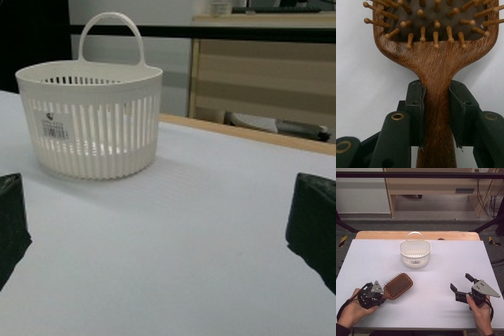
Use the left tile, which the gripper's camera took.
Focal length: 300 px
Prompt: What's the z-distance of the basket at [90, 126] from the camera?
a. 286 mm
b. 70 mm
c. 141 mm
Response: a

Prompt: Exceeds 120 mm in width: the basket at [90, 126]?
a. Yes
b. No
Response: a

